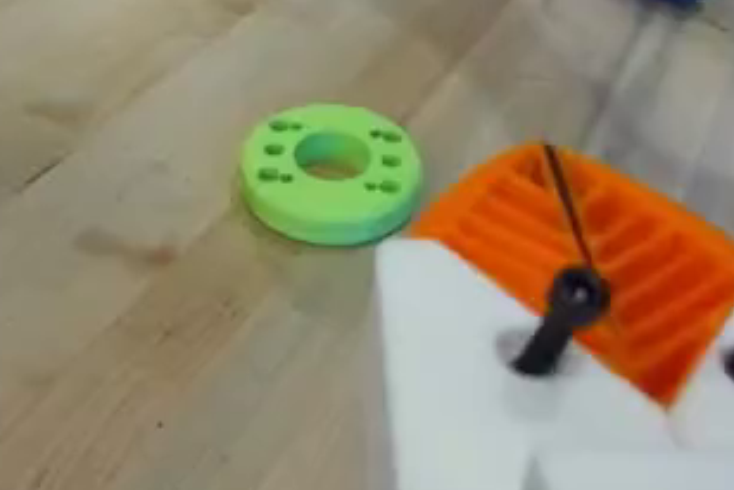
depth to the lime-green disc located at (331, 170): 43.7 cm.
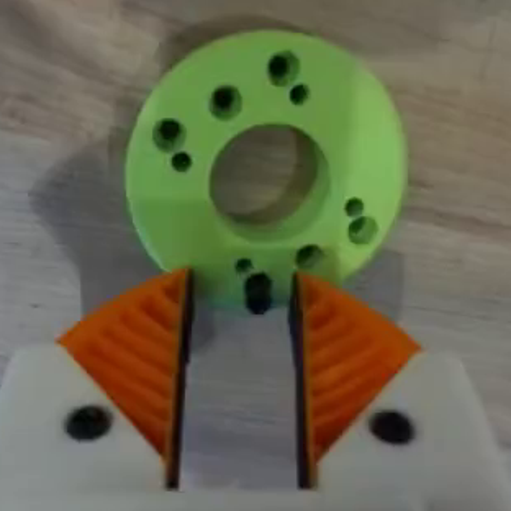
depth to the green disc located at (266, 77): 19.4 cm.
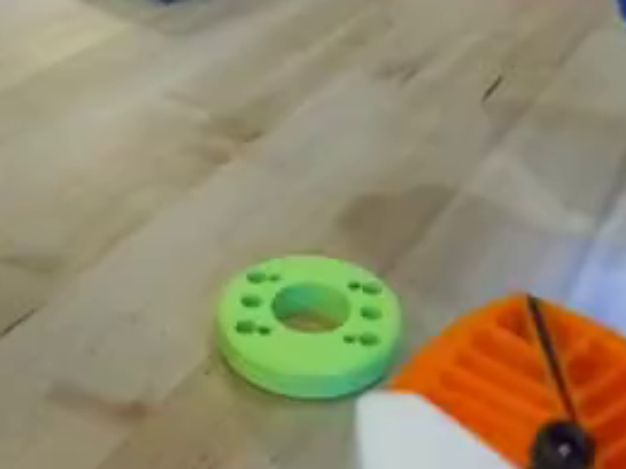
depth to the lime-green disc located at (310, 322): 43.6 cm.
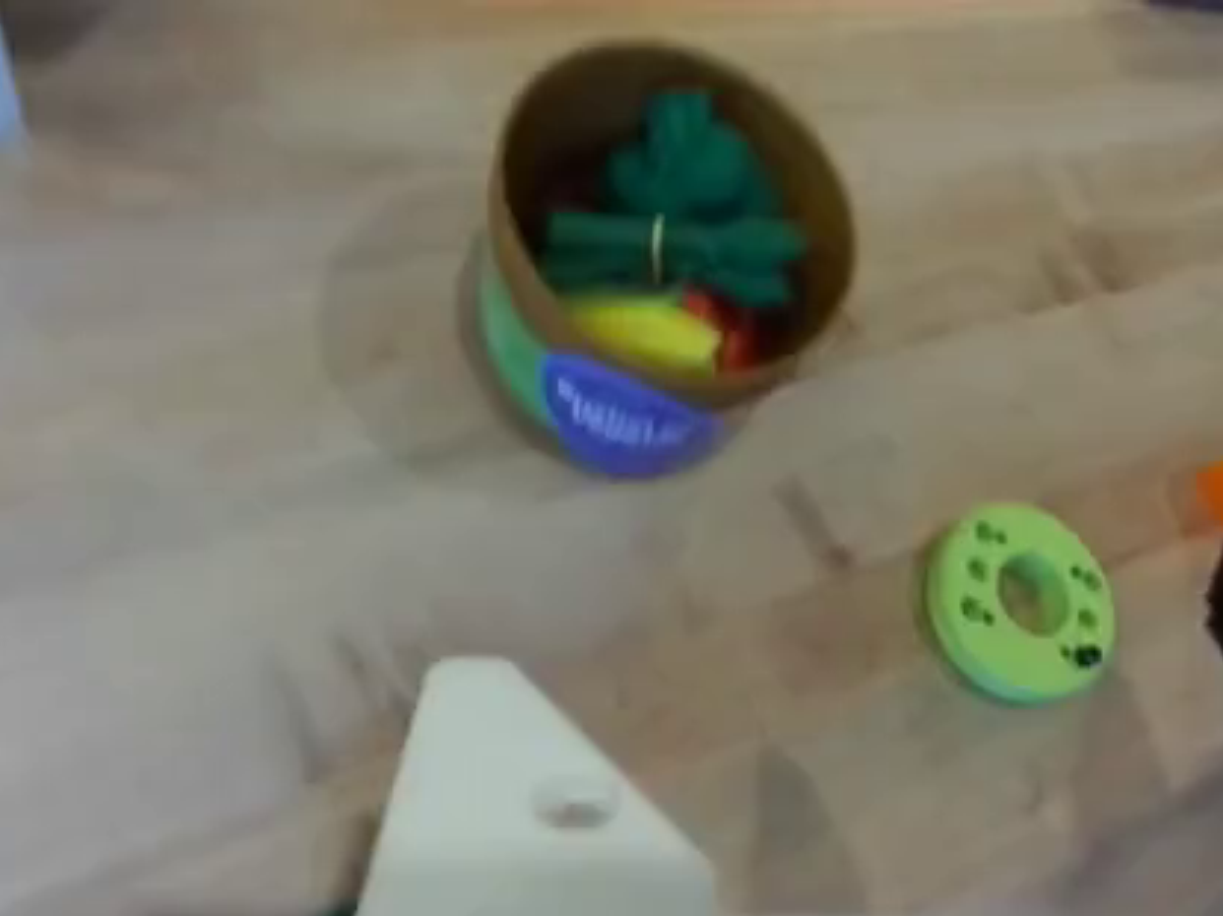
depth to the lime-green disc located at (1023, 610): 49.2 cm.
